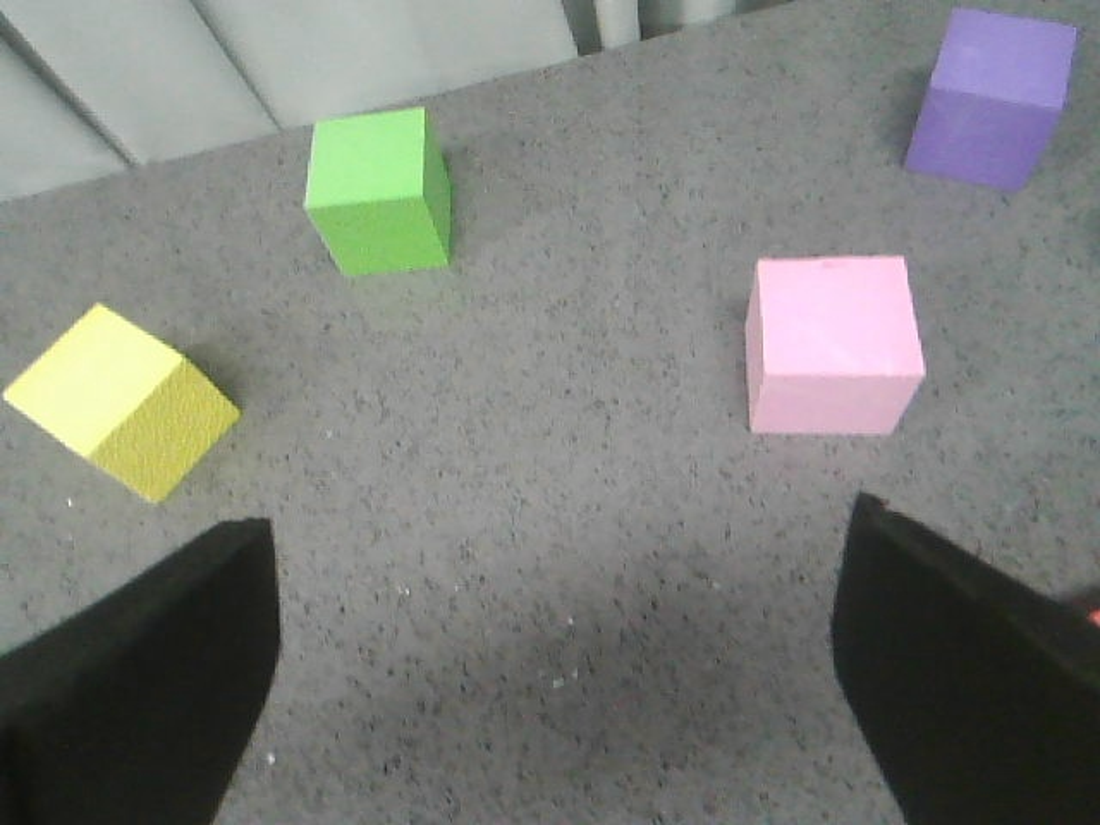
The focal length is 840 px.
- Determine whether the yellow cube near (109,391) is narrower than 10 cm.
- yep
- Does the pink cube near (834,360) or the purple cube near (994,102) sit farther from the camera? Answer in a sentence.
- That's the purple cube.
